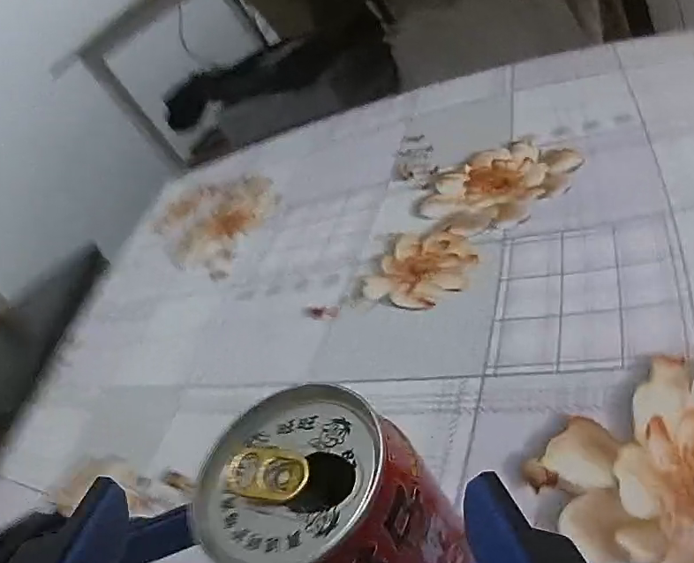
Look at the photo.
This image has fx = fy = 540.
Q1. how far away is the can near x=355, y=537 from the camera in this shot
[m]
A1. 0.113 metres

